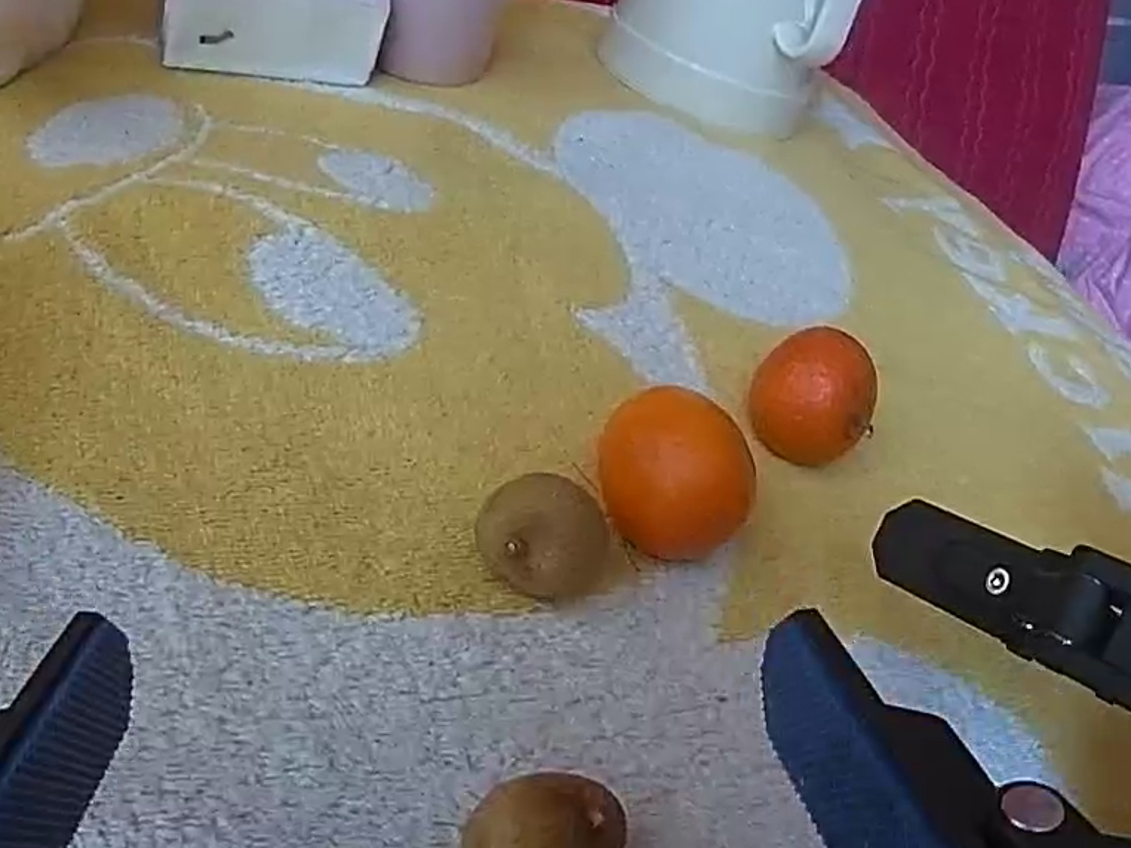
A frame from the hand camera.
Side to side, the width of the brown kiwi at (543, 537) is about 0.03 metres.
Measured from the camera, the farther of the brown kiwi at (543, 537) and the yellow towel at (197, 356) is the yellow towel.
